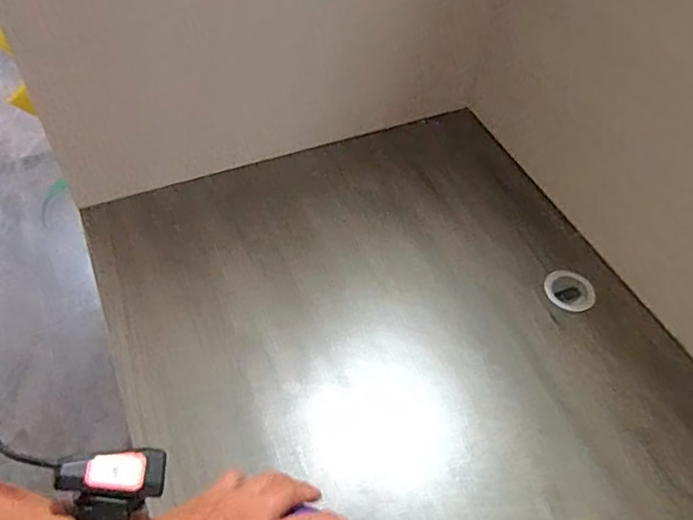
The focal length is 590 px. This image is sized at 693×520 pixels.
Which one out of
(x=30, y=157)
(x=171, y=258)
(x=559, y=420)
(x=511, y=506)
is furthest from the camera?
(x=30, y=157)

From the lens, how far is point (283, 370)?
628mm

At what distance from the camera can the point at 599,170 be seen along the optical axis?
91.3 cm

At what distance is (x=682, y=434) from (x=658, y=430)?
0.080 ft

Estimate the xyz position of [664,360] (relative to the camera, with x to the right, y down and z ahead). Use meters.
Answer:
(0.350, 0.111, 0.668)

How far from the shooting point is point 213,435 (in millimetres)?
583

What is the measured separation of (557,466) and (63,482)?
1.449ft

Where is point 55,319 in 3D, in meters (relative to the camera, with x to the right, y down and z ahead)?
(-0.728, 0.150, 1.436)

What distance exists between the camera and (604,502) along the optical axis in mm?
559

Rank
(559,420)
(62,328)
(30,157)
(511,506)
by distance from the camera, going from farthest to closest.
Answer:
(30,157), (62,328), (559,420), (511,506)

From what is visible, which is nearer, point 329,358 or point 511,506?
point 511,506

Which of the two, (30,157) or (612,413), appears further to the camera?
(30,157)

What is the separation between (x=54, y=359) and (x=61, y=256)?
1.035 ft

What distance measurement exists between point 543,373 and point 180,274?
420 mm

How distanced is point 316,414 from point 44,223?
138.9 cm

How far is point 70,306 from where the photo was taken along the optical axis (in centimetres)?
145.9

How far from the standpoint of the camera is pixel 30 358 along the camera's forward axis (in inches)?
54.03

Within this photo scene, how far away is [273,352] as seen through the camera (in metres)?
0.641

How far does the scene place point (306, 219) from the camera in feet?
2.468

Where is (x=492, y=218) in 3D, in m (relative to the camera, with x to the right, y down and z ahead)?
(0.186, -0.053, 0.764)

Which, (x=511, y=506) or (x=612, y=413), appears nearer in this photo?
(x=511, y=506)

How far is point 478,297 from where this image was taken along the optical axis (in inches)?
27.00

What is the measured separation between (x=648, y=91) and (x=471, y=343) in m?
0.452
